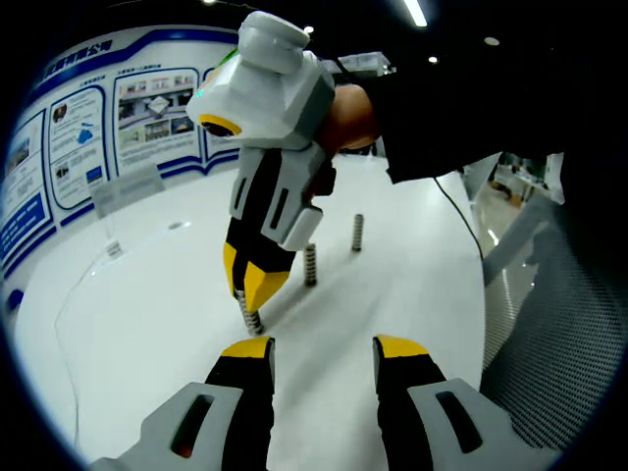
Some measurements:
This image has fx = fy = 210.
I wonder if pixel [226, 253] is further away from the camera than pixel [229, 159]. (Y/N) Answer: N.
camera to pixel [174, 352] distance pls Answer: The depth at pixel [174, 352] is 5.9 in.
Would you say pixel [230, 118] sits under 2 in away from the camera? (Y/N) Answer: N.
